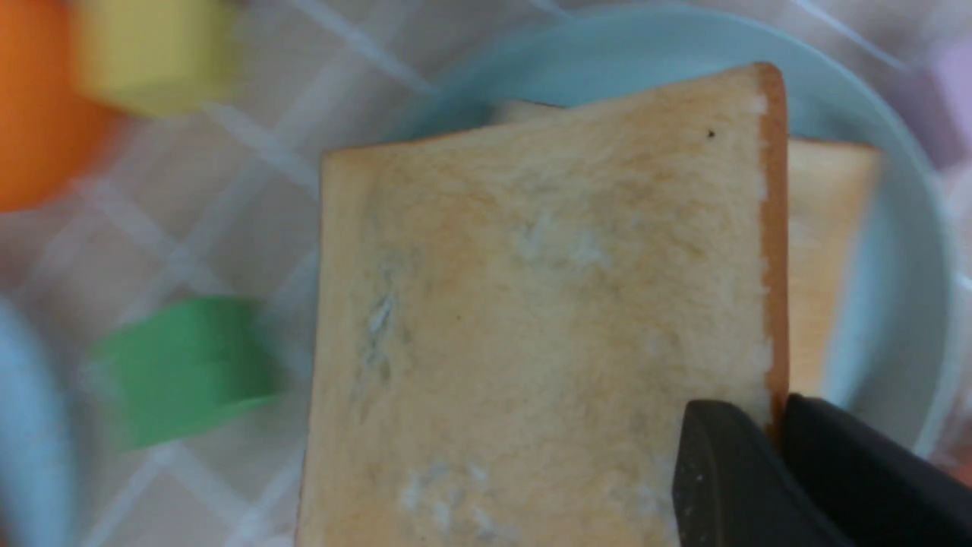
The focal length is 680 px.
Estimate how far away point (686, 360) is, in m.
0.121
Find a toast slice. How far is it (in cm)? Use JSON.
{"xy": [531, 319], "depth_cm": 14.2}
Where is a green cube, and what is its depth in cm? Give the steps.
Pixel: (185, 365)
Opposite edges: (158, 311), (209, 428)
Span in pixels = sqrt((209 - 158)**2 + (428 - 311)**2) = 128 px
Actual span ~ 4.0 cm
Depth = focal length * actual span / span in pixels = 680 * 4.0 / 128 = 21.2 cm
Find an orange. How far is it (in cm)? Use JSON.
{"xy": [37, 113], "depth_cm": 22.2}
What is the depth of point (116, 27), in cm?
22.7
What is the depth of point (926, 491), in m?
0.083
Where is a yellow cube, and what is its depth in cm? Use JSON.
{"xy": [152, 53], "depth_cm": 22.7}
